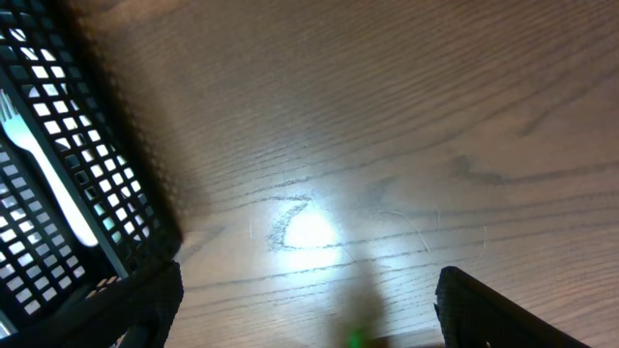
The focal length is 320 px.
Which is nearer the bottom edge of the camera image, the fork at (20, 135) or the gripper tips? the gripper tips
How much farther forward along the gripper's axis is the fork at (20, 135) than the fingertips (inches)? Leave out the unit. 7.2
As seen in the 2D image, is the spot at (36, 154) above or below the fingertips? above
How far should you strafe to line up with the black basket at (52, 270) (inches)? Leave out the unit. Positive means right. -9.0
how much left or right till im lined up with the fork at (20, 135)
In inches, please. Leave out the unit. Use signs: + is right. -9.8
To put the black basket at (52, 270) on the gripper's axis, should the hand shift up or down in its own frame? down
